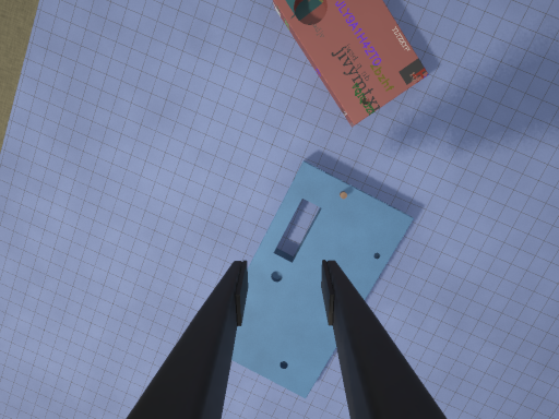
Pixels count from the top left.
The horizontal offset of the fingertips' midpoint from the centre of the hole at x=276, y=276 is 1.6 inches.
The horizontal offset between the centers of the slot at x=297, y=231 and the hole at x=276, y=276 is 1.5 inches.
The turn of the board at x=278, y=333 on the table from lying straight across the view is 63°.
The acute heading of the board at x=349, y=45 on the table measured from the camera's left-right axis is 56°.
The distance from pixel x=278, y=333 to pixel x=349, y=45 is 8.3 inches.
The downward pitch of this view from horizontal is 80°.
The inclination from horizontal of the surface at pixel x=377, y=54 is 0°.
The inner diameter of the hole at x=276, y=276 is 0.3 inches.
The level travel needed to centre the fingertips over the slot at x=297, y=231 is 0.2 inches.
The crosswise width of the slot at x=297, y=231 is 0.6 inches.
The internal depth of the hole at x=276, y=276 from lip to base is 0.2 inches.
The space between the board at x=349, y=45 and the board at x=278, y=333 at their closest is 1.4 inches.
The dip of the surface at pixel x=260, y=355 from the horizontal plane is 0°.
